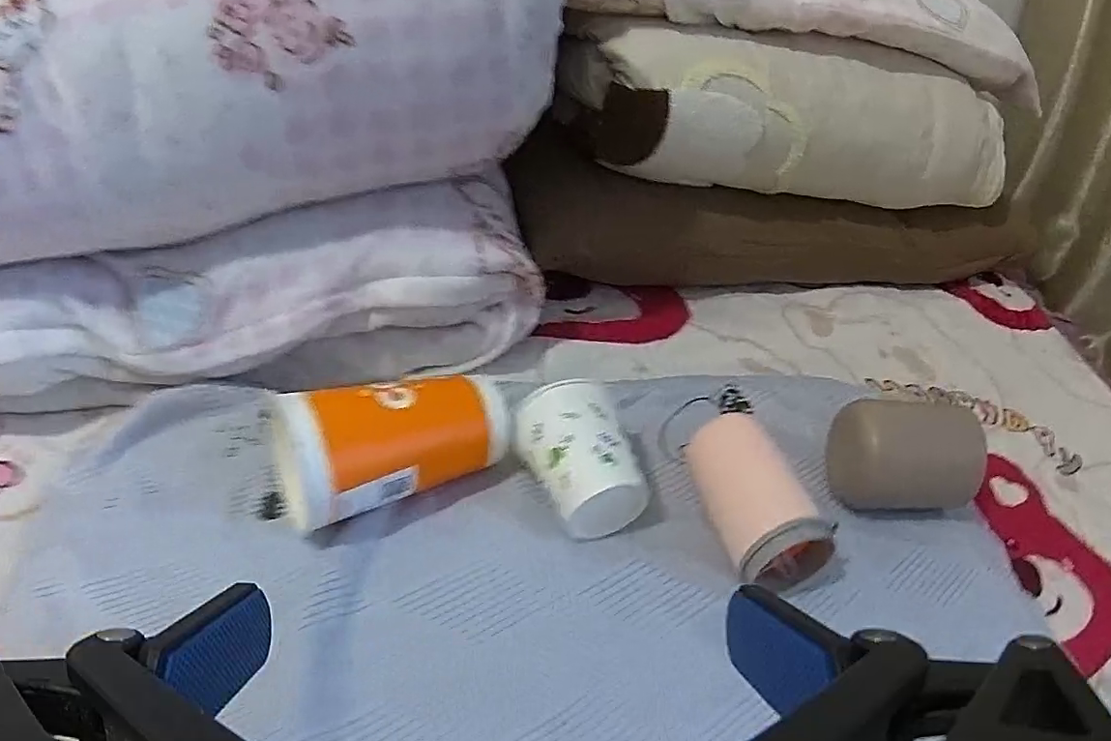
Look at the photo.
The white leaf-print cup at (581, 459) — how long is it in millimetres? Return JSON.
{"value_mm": 99}
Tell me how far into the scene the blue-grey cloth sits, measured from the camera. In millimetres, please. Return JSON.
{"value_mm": 389}
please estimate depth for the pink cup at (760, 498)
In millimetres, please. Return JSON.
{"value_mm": 397}
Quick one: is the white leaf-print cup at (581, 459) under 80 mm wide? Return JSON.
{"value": true}
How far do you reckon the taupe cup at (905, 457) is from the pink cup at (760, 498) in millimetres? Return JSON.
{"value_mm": 122}
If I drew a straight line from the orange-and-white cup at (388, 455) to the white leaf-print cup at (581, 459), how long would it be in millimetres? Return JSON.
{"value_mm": 111}
